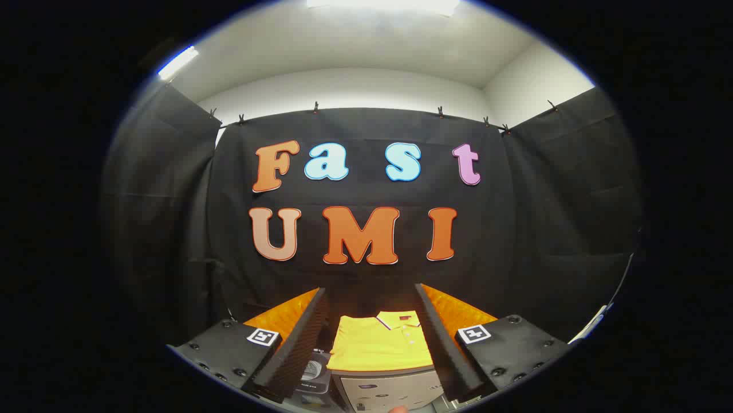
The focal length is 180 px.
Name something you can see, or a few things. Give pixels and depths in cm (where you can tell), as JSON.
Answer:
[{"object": "black cloth wall", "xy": [355, 275], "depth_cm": 88.0}, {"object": "small light-grey washing machine", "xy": [389, 390]}, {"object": "folded yellow polo shirt", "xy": [379, 346]}]

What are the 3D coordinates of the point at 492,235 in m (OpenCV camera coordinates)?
(0.753, 0.194, 0.963)

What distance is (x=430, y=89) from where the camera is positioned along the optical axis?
1.237 m

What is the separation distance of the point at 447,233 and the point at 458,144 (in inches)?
25.62

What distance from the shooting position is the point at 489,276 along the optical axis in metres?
0.930

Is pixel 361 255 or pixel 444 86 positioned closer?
pixel 361 255

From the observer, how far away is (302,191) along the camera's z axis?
92.2 centimetres

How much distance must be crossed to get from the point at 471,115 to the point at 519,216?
40.69 inches

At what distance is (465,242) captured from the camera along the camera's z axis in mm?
944

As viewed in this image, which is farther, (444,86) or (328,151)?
(444,86)

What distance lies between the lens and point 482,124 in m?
1.092

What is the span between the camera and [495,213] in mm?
984

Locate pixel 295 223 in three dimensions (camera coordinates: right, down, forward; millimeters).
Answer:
(-392, 92, 894)

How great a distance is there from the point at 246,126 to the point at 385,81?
3.883 feet

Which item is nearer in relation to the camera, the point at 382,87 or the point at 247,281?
the point at 247,281

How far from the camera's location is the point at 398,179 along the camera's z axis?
0.964m

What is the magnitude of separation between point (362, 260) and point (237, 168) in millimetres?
991

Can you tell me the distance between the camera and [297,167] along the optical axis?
3.087 feet
